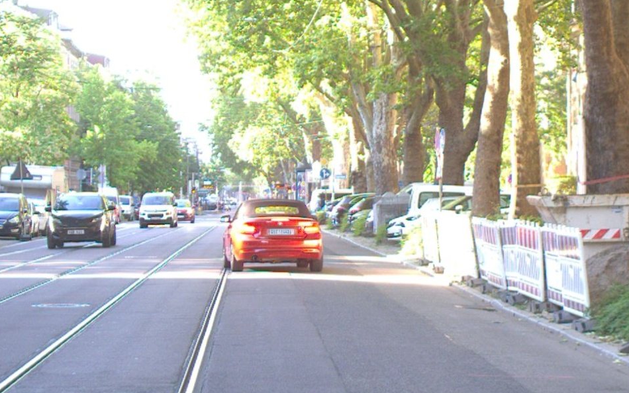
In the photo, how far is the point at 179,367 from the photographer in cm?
1984

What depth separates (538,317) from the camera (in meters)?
29.3

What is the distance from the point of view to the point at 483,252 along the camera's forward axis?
39.3 m

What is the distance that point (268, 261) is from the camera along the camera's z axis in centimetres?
4370

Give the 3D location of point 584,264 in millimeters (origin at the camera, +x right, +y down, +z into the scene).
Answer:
(3204, 807, 26967)

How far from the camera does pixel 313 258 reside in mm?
43363

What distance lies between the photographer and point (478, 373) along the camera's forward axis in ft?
63.7

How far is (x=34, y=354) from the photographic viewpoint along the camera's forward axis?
2141cm

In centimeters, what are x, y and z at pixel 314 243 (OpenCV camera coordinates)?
(1, 90, 4311)

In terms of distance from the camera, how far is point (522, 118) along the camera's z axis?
2257 inches

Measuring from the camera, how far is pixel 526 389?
713 inches
